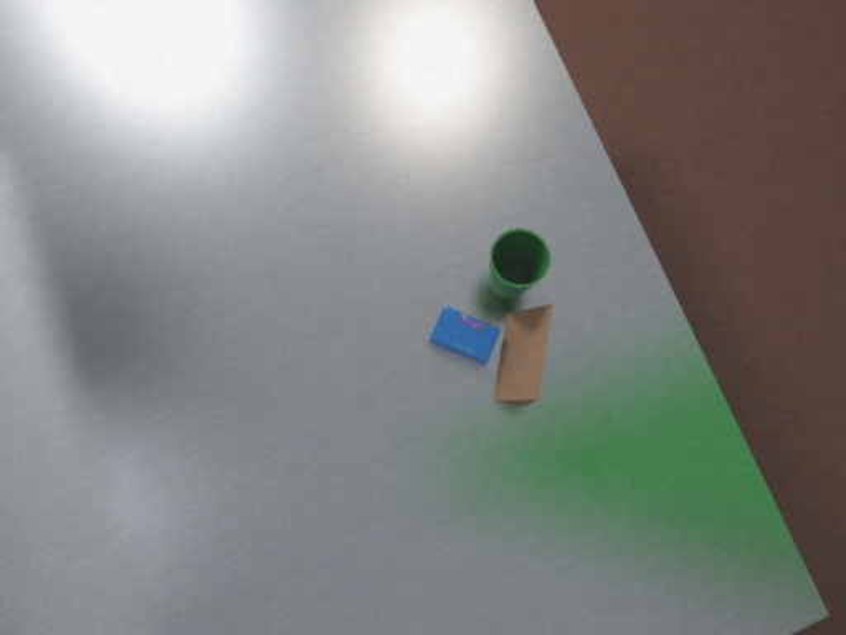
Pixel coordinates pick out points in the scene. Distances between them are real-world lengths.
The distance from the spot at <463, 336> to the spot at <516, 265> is 11.8 cm.
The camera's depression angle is 78 deg.
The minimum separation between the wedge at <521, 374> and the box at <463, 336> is 0.6 cm.
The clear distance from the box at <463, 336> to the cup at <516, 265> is 4.0 cm.
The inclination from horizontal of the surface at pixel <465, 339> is 0 deg.
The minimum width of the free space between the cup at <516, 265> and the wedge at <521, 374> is 1.8 cm.
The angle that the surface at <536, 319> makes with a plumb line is 24 deg.
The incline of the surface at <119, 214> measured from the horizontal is 0 deg.
